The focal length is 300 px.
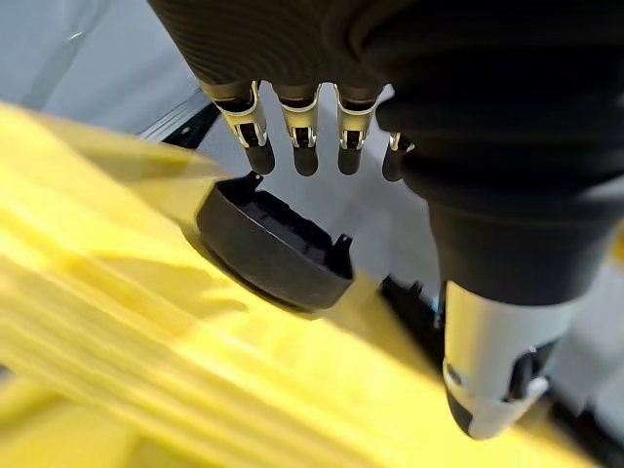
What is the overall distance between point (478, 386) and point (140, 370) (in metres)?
0.129

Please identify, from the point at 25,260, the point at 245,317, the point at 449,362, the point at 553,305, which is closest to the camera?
the point at 553,305

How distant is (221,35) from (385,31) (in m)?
0.043

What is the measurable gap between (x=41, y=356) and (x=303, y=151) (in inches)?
6.28

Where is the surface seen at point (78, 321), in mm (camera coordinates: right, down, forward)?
(-98, 28, 124)

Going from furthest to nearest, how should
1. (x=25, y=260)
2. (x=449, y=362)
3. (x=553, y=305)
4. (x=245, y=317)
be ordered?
(x=245, y=317)
(x=25, y=260)
(x=449, y=362)
(x=553, y=305)

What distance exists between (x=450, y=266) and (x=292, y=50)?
62 millimetres

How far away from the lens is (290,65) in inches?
3.11

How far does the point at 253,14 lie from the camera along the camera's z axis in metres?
0.065

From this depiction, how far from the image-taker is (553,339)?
6.8cm

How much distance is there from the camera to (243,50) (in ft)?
0.250

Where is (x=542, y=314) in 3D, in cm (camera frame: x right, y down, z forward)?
(4.6, 1.3, 6.3)

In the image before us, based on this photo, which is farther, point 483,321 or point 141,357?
point 141,357

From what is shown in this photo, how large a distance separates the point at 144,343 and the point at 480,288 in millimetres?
132

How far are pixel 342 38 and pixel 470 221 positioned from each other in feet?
0.146

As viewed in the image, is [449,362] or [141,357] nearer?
[449,362]

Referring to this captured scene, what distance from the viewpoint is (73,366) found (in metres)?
0.124

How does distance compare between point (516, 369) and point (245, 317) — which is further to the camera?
point (245, 317)

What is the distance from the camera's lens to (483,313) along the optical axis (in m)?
0.068

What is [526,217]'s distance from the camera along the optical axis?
5.1 centimetres

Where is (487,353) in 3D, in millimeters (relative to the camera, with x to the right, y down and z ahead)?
(40, 24, 73)

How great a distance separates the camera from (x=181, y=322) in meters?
0.143

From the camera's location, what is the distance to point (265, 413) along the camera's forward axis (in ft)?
0.475
